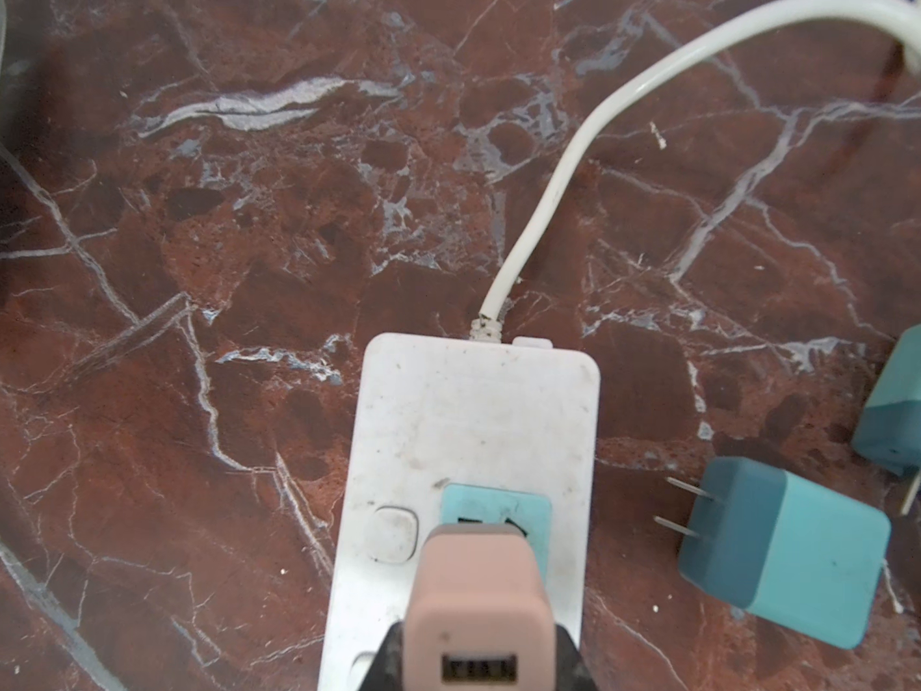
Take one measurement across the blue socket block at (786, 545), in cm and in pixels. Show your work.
True size ≈ 4.0 cm
Edge pixels: (759, 616), (812, 482)
Apparent size = √((812 - 759)² + (616 - 482)²) = 144 px
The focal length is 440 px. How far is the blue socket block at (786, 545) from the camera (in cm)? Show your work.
Distance from the camera = focal length × true size / apparent size = 440 × 4.0 / 144 = 12.2 cm
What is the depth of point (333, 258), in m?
0.187
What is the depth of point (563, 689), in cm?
7.5
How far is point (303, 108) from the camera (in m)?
0.199
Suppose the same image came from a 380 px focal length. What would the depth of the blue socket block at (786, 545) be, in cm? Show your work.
Distance from the camera = focal length × true size / apparent size = 380 × 4.0 / 144 = 10.6 cm
